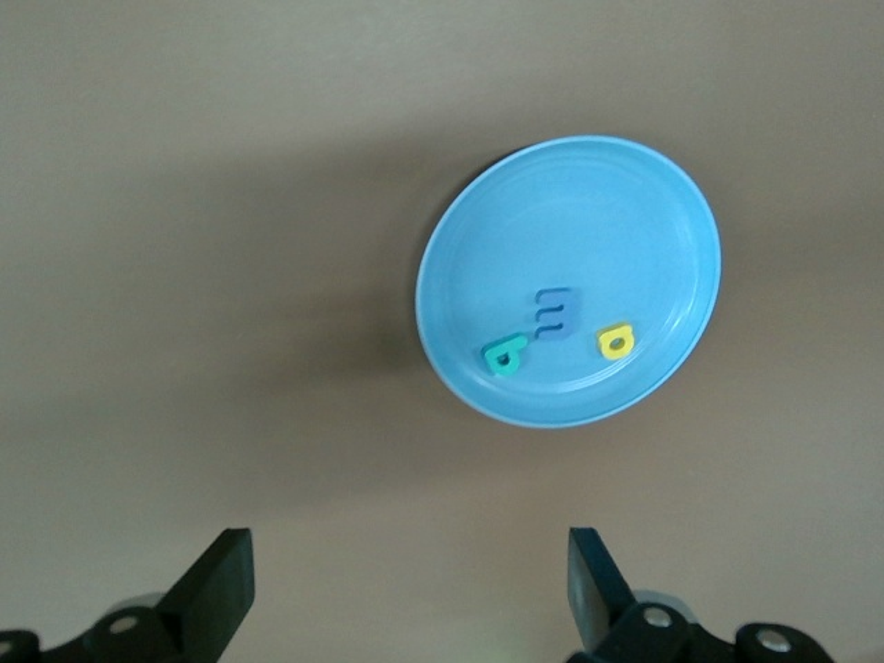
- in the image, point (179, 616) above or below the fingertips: Below
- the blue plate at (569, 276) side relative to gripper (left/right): Right
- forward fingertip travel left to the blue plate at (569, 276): 20.0cm
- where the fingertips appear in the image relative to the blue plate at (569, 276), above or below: Below
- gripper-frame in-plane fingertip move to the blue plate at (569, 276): Right by 9.2cm, up by 8.5cm
